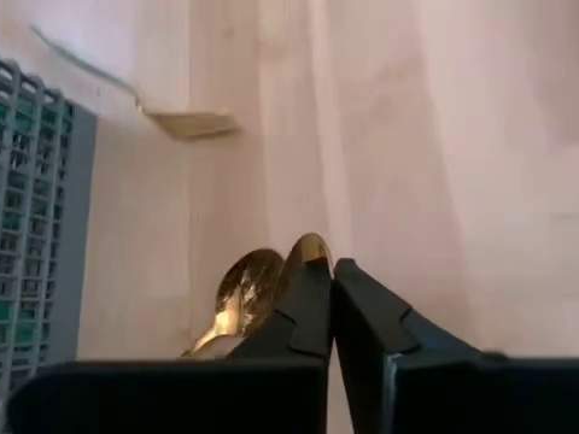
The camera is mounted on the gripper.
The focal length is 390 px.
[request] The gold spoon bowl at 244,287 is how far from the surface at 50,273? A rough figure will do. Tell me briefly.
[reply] About 12 cm apart.
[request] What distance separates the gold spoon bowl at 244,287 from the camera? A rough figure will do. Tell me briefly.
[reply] 20 cm.
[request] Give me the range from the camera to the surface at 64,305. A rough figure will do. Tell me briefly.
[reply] Around 23 cm.
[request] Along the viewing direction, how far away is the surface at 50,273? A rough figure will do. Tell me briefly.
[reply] Somewhere near 23 cm.
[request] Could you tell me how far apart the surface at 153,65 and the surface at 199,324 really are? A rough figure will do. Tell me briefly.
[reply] About 18 cm apart.
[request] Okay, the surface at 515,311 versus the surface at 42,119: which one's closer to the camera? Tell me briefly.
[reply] Looks like the surface at 515,311.
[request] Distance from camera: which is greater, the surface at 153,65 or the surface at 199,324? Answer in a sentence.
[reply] I think the surface at 153,65.
